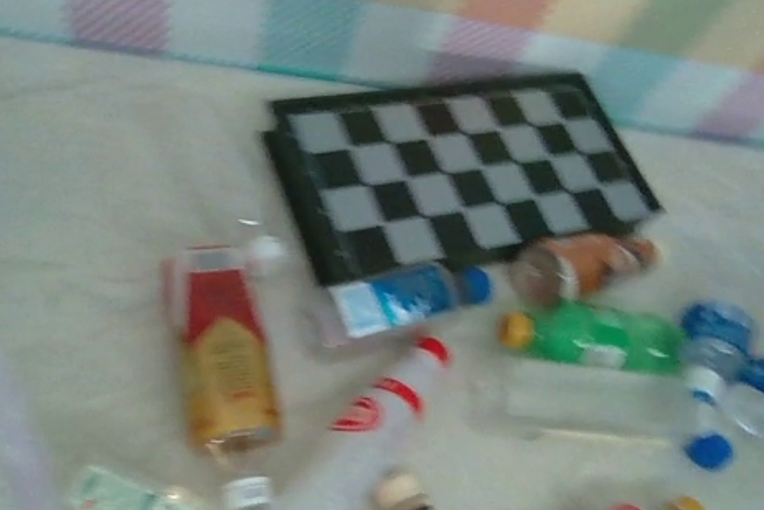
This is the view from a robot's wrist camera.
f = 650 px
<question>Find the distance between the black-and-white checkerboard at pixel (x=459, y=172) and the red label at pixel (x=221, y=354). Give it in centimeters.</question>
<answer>29.2 centimeters</answer>
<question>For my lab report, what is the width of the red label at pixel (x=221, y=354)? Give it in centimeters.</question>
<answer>6.2 centimeters</answer>
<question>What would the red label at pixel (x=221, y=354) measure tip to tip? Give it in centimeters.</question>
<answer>14.4 centimeters</answer>
